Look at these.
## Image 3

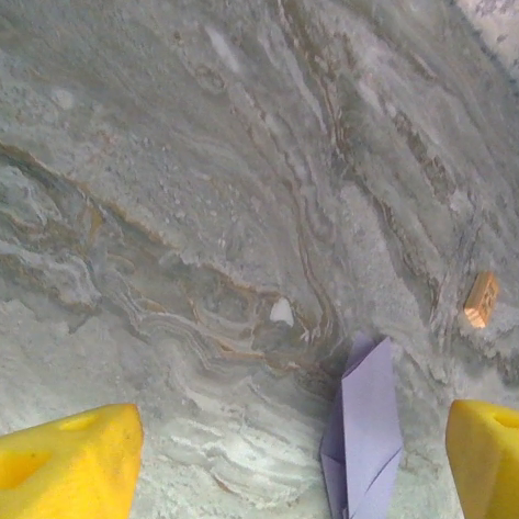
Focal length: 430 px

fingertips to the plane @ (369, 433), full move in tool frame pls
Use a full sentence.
Getting the fingertips onto the plane @ (369, 433) requires moving 2.4 in right, 7.4 in down and 6.8 in forward.
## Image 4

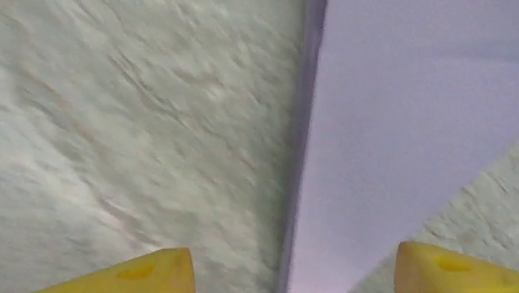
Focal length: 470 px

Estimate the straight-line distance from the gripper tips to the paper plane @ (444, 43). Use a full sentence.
The paper plane @ (444, 43) is located 3.2 in from the end effector's fingertips.
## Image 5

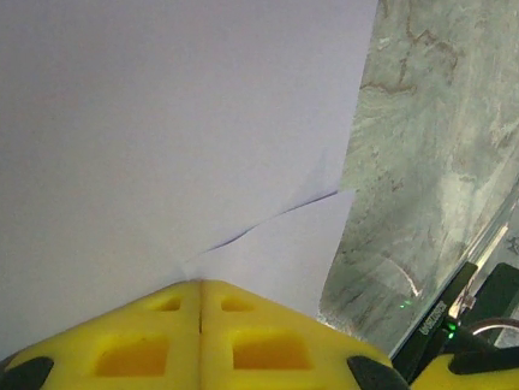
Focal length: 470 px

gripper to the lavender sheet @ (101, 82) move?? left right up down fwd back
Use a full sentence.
I can touch the lavender sheet @ (101, 82) with my fingertips by moving 0.5 in left, 2.0 in up and 0.5 in back.
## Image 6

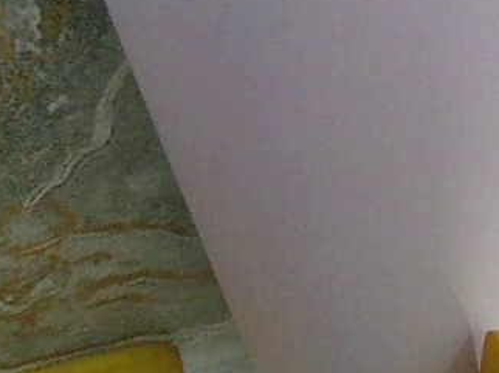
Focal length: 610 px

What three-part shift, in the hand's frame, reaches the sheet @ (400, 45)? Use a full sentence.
Along the gripper's own axes, the sheet @ (400, 45) is offset from the fingertips by 0.4 in right, 1.9 in up and 0.3 in forward.
